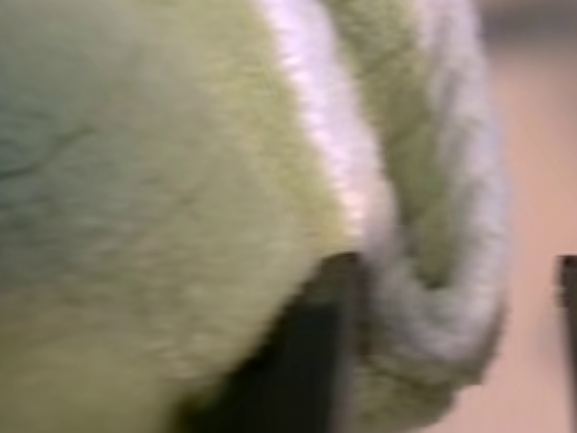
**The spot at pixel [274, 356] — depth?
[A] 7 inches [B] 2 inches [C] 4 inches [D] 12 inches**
[C]

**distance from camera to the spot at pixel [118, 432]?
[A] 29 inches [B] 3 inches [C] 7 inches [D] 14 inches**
[B]

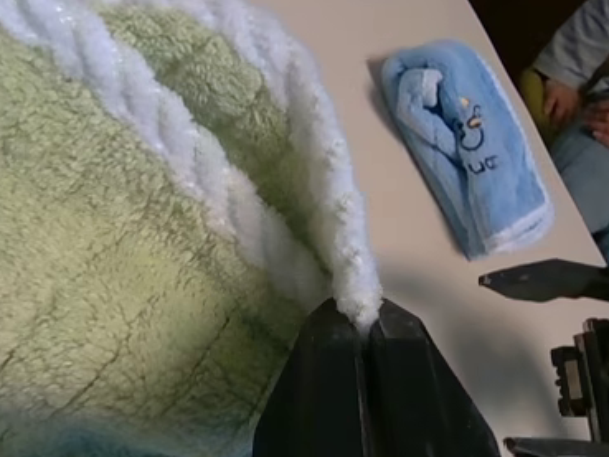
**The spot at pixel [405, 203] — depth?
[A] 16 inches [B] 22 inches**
[A]

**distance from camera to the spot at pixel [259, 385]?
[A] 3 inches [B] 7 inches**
[B]

